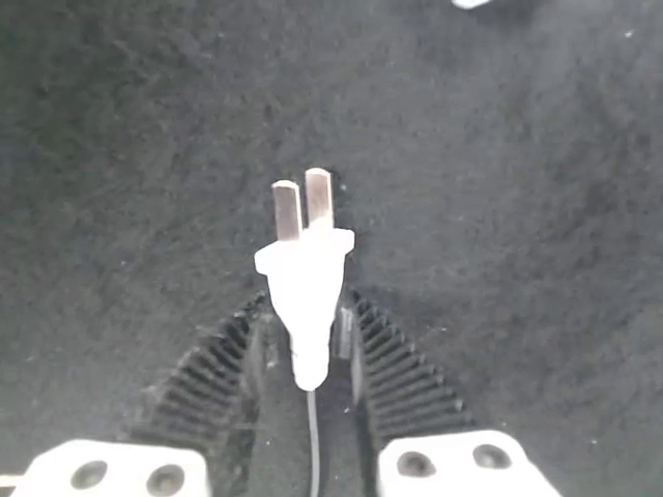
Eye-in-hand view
Is it the case that point column 211, row 119 is closer to the camera than point column 444, row 363? Answer in JSON. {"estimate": true}
Is the camera more than 7 centimeters away from point column 575, row 420? Answer in JSON. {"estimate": true}
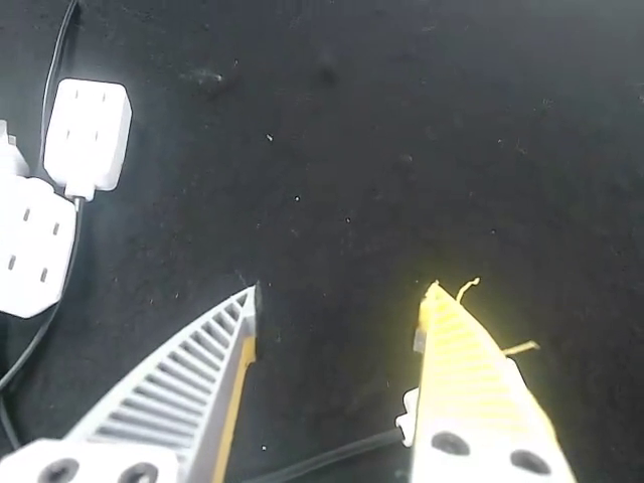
Is it the case that point column 352, row 446 is closer to the camera than point column 166, row 145? Answer in JSON. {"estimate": true}
Is the camera more than 30 centimeters away from point column 113, row 231? Answer in JSON. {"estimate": false}
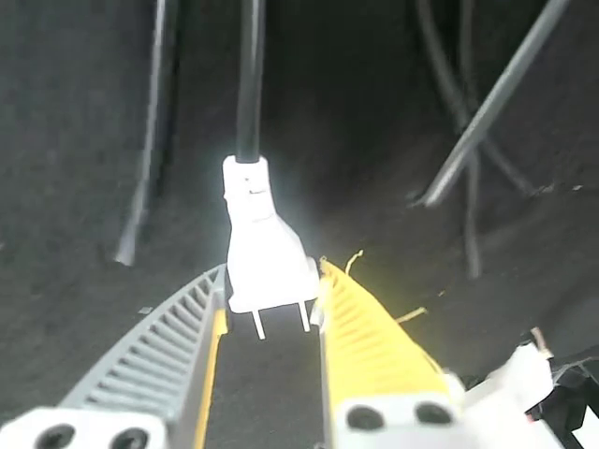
Is it the case that point column 473, row 113 is closer to the camera than point column 150, row 344? Answer in JSON. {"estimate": false}
Is the camera more than 5.4 centimeters away from point column 37, row 46? Answer in JSON. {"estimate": true}
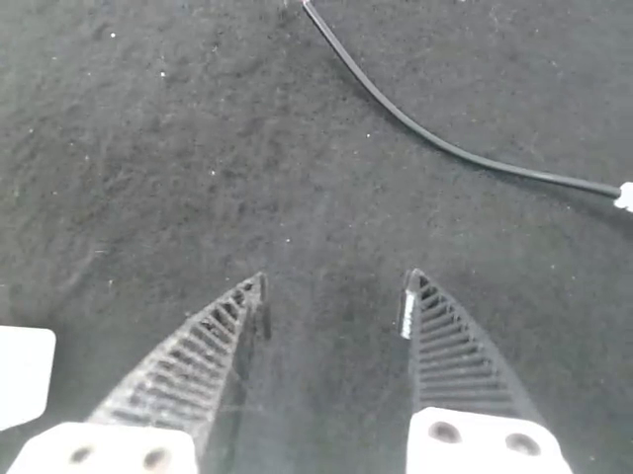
Is it the case that point column 568, row 393 is closer to the camera than point column 292, row 39? Answer in JSON. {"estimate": true}
Is the camera more than 30 centimeters away from point column 36, row 270? Answer in JSON. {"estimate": false}
